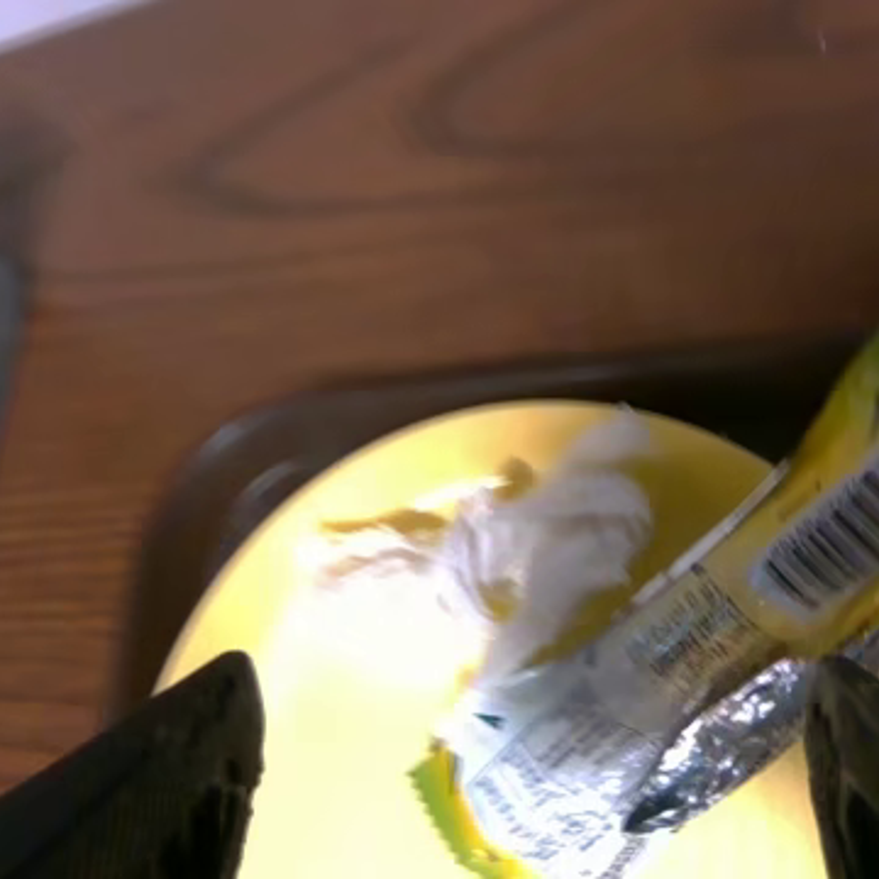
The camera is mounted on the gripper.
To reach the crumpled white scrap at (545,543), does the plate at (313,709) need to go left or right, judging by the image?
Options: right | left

right

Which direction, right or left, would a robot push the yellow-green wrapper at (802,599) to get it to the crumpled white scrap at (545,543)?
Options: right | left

left

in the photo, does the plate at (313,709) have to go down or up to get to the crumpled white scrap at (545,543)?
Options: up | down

up

